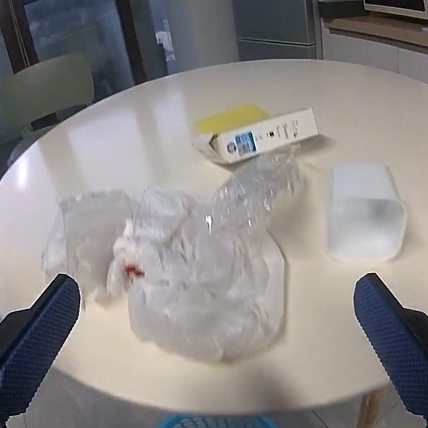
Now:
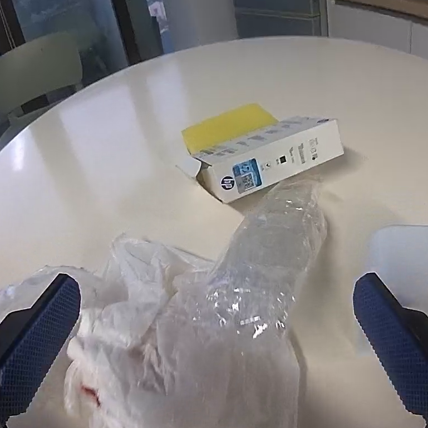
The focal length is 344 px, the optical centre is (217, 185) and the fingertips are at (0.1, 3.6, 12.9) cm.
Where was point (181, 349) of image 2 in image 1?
[200, 237]
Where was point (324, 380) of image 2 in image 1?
[302, 273]
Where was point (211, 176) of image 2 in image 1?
[219, 142]
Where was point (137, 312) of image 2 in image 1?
[167, 219]
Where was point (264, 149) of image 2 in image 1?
[258, 126]
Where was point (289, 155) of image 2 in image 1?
[276, 131]
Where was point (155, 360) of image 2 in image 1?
[180, 248]
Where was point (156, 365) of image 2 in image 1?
[181, 249]
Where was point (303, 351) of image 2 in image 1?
[286, 254]
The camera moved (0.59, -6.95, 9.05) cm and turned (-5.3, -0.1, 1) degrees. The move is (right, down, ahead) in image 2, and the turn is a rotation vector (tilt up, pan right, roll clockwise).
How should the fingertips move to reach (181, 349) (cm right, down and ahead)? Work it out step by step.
In image 1: (200, 237)
Lens distortion: too large to triangulate
Depth ≈ 16.2 cm
Right of the camera ≈ -1.8 cm
Down from the camera ≈ 8.5 cm
Offset = (right, down, depth) - fingertips = (-1.8, 8.5, 16.2) - (0.1, 3.6, 12.9) = (-1.9, 4.9, 3.3) cm
Would the fingertips close on that exact spot? no
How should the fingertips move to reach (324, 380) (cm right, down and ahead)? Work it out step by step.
In image 1: (302, 273)
Lens distortion: too large to triangulate
Depth ≈ 16.9 cm
Right of the camera ≈ 6.2 cm
Down from the camera ≈ 11.4 cm
Offset = (right, down, depth) - fingertips = (6.2, 11.4, 16.9) - (0.1, 3.6, 12.9) = (6.1, 7.8, 4.0) cm
Would the fingertips close on that exact spot? no
